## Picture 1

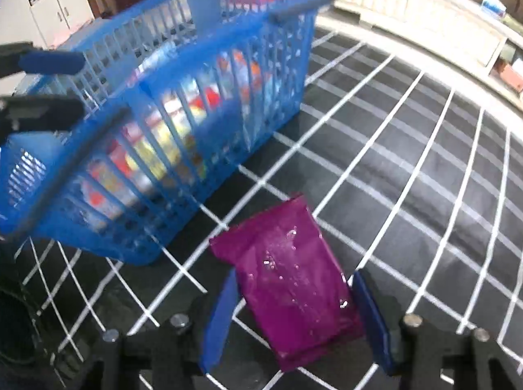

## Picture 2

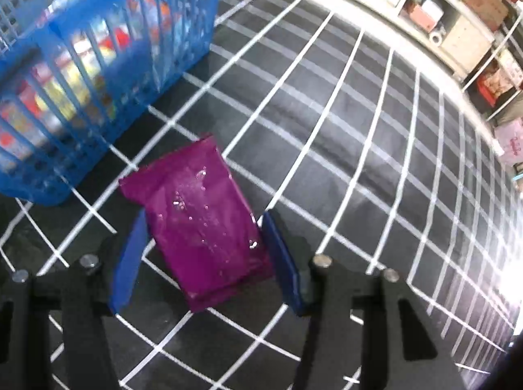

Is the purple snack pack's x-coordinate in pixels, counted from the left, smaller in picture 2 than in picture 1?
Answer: Yes.
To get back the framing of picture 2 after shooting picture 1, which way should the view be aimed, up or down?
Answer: Down.
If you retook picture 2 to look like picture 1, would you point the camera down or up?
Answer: Up.
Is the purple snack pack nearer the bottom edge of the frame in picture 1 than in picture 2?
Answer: Yes.
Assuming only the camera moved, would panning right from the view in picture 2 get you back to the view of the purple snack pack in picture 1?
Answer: No.
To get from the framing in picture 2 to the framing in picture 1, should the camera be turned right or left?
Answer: Left.
